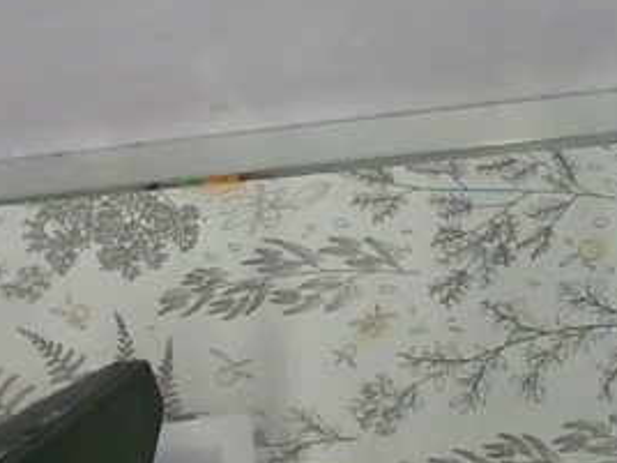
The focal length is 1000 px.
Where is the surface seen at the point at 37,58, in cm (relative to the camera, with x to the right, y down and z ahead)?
(-11.0, -7.1, 42.8)

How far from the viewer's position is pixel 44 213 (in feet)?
1.54

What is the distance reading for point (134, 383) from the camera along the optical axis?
14.5 centimetres

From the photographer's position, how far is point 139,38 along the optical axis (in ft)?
1.36

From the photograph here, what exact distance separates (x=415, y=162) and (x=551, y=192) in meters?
0.07

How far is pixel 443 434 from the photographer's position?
38.9cm

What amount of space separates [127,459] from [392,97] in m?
0.34

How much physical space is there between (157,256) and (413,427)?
0.452ft

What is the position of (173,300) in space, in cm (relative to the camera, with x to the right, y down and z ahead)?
(-5.6, 3.0, 43.8)

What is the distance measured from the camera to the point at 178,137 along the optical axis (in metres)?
0.48

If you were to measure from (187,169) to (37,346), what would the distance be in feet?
0.34

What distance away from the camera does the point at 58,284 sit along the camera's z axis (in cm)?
45.3

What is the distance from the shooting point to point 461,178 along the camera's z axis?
0.43 m

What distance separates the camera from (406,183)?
1.438 ft

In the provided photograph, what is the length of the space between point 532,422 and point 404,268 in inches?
3.35

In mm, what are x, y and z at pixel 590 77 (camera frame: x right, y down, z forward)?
(129, -70, 444)

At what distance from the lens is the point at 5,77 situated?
0.44m
